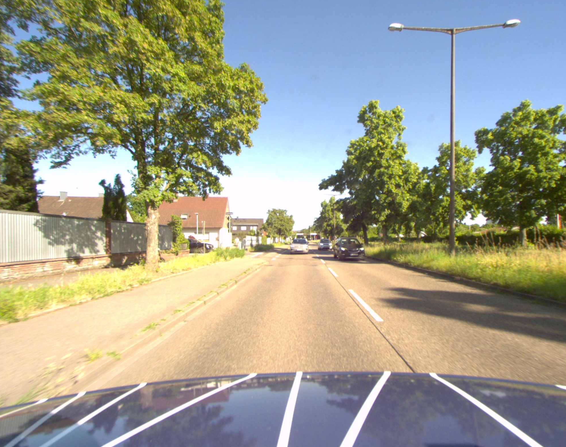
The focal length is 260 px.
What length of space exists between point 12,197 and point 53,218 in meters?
1.18

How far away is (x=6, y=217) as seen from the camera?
846 centimetres

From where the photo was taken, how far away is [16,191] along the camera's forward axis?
8821 mm

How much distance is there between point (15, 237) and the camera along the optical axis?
8718 mm

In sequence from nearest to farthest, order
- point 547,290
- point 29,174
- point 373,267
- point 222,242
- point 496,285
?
point 547,290
point 496,285
point 29,174
point 373,267
point 222,242

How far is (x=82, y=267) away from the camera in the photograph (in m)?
11.0

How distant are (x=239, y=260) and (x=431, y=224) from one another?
40239mm

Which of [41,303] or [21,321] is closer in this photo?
[21,321]

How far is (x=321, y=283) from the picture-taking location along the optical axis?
9.69 m

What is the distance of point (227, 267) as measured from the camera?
14.3 metres

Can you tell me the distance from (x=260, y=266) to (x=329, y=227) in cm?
4917

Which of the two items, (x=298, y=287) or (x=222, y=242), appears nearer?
(x=298, y=287)

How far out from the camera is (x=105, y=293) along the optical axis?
6.99 m

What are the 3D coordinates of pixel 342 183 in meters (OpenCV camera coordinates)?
(6.73, -4.37, 28.67)

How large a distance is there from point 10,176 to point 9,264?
110 inches

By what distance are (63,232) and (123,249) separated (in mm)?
3341

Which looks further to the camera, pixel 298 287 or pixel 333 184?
pixel 333 184

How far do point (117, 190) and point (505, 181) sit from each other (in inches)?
1243

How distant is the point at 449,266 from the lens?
390 inches

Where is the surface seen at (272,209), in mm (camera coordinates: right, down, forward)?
(-2274, -3225, 65015)

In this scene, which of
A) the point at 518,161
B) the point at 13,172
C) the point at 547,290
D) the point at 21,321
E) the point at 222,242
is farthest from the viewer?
the point at 222,242

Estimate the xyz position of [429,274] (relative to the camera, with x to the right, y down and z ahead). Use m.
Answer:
(6.09, 2.09, 10.19)

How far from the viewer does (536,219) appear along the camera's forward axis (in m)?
22.0
